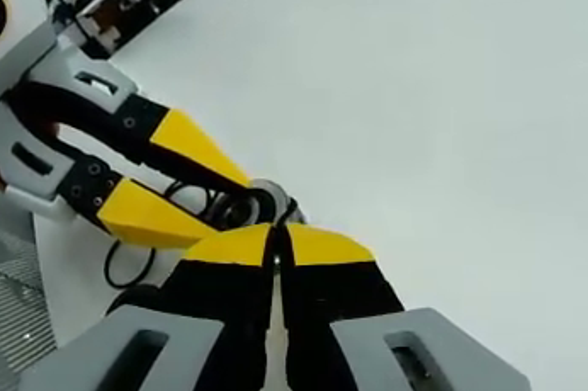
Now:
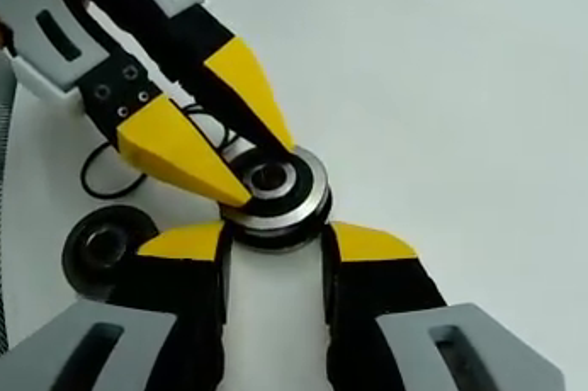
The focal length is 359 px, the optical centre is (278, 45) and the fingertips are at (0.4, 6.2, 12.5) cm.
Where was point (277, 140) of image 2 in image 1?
[233, 181]
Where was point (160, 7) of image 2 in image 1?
[103, 108]
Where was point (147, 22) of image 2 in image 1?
[104, 129]
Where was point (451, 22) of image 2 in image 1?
[385, 9]
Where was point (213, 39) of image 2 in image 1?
[152, 118]
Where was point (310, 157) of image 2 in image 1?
[267, 184]
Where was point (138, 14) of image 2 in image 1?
[96, 124]
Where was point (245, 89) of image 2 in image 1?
[190, 149]
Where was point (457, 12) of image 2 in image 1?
out of view
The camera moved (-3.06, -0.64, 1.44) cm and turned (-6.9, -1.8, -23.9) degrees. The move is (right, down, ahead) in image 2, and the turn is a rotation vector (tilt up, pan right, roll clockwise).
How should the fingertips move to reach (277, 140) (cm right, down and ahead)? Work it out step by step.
In image 1: (233, 181)
Lens distortion: too large to triangulate
Estimated depth ≈ 13.1 cm
Right of the camera = (x - centre x) * depth / focal length = (277 - 278) * 13.1 / 359 = 0.0 cm
Down from the camera = (y - centre y) * depth / focal length = (140 - 45) * 13.1 / 359 = 3.5 cm
Offset = (right, down, depth) - fingertips = (0.0, 3.5, 13.1) - (0.4, 6.2, 12.5) = (-0.4, -2.7, 0.6) cm
Would closing now pinch that exact spot? no
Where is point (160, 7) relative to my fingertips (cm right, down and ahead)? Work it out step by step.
In image 1: (103, 108)
Lens distortion: too large to triangulate
Estimated depth ≈ 13.9 cm
Right of the camera = (x - centre x) * depth / focal length = (160 - 278) * 13.9 / 359 = -4.6 cm
Down from the camera = (y - centre y) * depth / focal length = (7 - 45) * 13.9 / 359 = -1.5 cm
Offset = (right, down, depth) - fingertips = (-4.6, -1.5, 13.9) - (0.4, 6.2, 12.5) = (-5.0, -7.7, 1.4) cm
Would closing now pinch that exact spot? no
